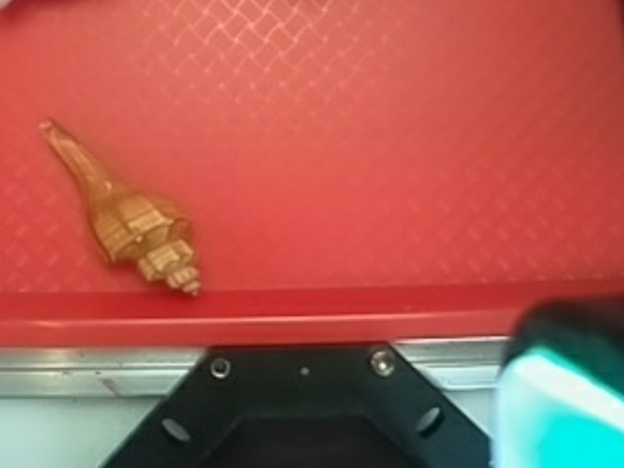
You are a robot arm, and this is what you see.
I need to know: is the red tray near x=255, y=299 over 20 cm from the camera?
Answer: yes
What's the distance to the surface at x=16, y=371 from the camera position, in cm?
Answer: It's roughly 27.7 cm from the lens.
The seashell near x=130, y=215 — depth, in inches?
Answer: The seashell near x=130, y=215 sits about 10.0 in away.
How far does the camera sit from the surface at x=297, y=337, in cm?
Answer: It's roughly 27.5 cm from the lens.
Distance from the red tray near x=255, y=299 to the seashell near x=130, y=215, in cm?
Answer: Around 5.8 cm.
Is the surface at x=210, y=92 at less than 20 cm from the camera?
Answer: no
